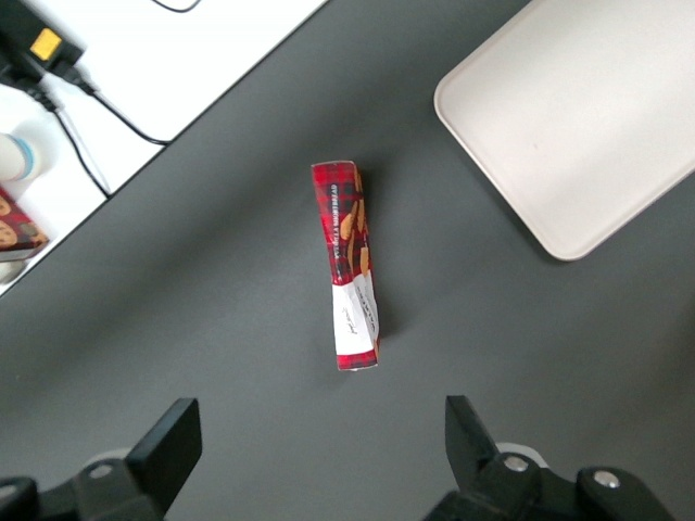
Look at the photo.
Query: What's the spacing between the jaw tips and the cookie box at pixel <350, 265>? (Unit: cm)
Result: ~27.1cm
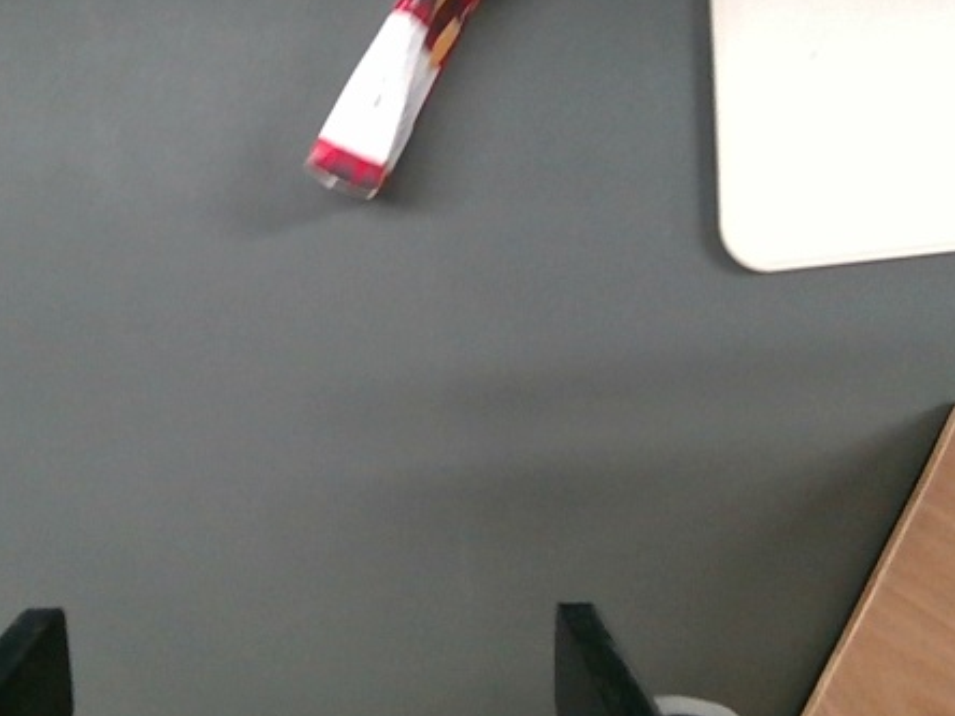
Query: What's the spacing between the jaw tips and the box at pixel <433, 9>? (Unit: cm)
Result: ~36.2cm
